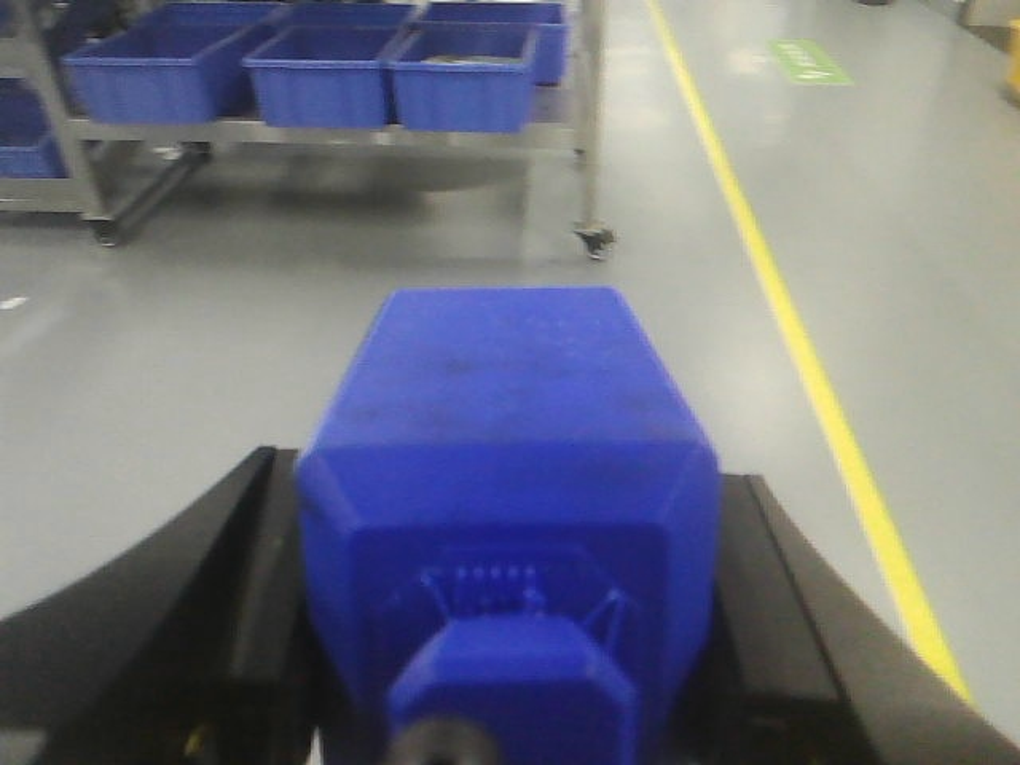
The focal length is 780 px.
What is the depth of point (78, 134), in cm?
207.4
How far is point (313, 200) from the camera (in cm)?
258.3
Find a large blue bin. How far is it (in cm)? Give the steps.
Location: (507, 474)
Endpoints: (303, 526), (716, 526)
Apparent size = 716 - 303 = 413 px
Real size ~ 4.4 cm
Depth = focal length * real size / apparent size = 780 * 4.4 / 413 = 8.3 cm
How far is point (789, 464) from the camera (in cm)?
155.8
